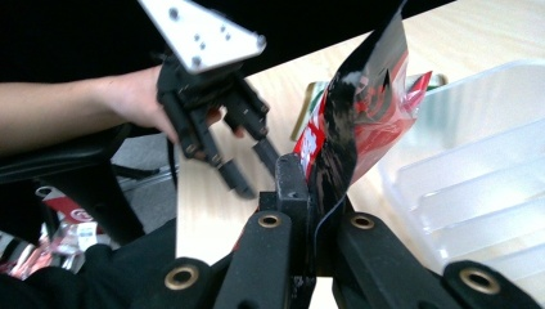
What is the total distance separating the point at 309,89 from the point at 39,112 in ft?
1.120

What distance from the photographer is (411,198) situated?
0.260 meters

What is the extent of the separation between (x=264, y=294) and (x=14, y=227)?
1354 millimetres

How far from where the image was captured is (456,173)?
267mm

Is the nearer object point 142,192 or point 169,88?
point 169,88

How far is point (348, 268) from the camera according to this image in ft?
0.210

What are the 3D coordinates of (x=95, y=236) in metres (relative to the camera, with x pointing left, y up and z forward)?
(0.702, -0.325, 1.104)

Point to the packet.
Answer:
(359, 110)

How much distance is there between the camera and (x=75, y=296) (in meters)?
0.308

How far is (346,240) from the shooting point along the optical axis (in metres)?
0.066

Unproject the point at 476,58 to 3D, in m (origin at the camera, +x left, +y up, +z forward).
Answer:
(-0.274, 0.129, 0.373)

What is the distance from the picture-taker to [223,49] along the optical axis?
0.628 feet

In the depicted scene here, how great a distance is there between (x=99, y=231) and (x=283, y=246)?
129.4 cm

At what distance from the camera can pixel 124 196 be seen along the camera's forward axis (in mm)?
478

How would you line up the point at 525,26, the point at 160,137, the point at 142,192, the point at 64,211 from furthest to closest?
the point at 160,137 → the point at 142,192 → the point at 64,211 → the point at 525,26

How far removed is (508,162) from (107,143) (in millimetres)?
442

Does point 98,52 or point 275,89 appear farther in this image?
point 98,52

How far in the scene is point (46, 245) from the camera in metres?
1.134
